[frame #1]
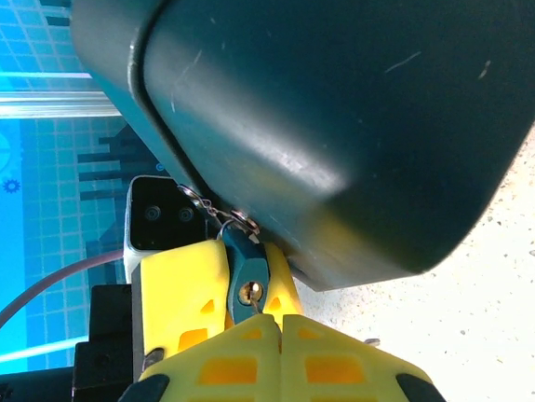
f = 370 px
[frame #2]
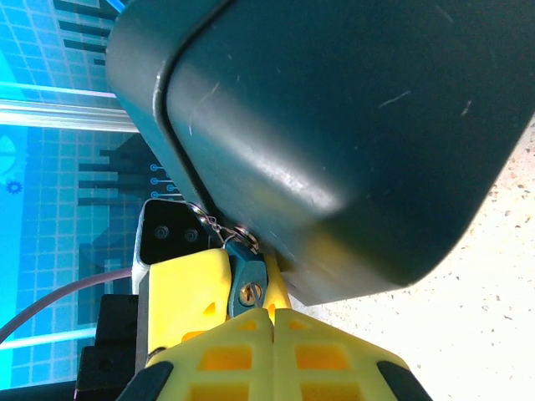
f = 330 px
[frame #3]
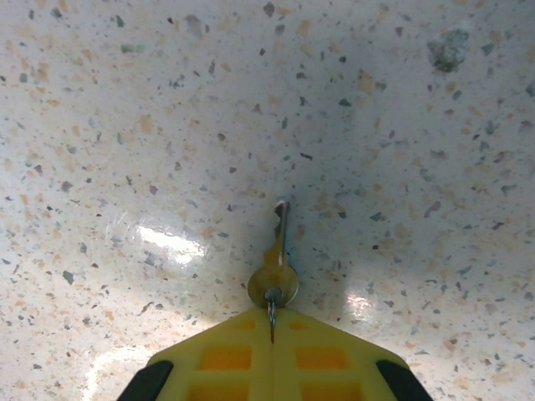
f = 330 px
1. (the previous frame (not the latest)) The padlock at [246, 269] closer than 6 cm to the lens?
nope
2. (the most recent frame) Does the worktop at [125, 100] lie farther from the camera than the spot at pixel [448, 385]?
nope
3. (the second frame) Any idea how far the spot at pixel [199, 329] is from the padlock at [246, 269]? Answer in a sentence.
The spot at pixel [199, 329] and the padlock at [246, 269] sit about 2.6 cm from each other.
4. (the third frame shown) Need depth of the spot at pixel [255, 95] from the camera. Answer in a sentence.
The spot at pixel [255, 95] is at a depth of 7.7 cm.
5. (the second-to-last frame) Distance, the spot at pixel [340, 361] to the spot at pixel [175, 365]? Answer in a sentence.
The direct distance between the spot at pixel [340, 361] and the spot at pixel [175, 365] works out to 3.5 cm.
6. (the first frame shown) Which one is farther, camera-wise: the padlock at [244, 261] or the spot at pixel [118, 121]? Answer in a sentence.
Comparing the spot at pixel [118, 121] and the padlock at [244, 261], the more distant object is the spot at pixel [118, 121].
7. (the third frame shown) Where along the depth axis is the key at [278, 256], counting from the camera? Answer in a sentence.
Looking through the camera, the key at [278, 256] is about 8.8 cm away.
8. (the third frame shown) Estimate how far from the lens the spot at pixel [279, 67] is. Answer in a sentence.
The distance between the lens and the spot at pixel [279, 67] is 7.5 cm.
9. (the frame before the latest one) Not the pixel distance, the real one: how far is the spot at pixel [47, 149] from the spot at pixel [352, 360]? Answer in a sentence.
The spot at pixel [47, 149] and the spot at pixel [352, 360] are 89.8 cm apart.
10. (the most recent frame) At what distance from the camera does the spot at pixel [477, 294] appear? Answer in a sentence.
The camera sees the spot at pixel [477, 294] at a depth of 8.9 cm.
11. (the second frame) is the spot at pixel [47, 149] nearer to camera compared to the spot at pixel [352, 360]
nope
